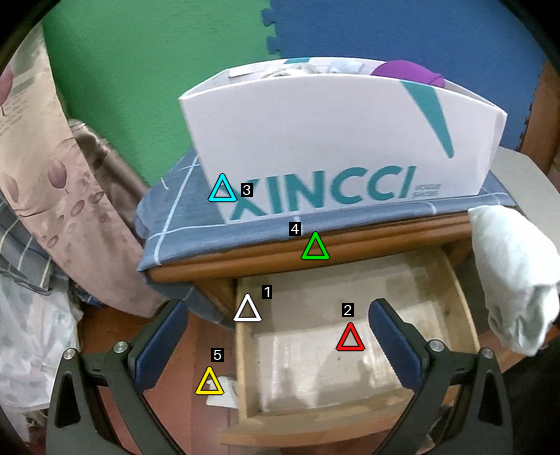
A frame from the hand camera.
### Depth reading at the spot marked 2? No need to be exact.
31 centimetres

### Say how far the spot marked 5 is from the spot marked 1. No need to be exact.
36 centimetres

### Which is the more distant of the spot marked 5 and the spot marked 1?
The spot marked 5

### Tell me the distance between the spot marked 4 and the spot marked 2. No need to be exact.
23 centimetres

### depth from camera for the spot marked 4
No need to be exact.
17 centimetres

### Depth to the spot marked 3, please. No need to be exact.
16 centimetres

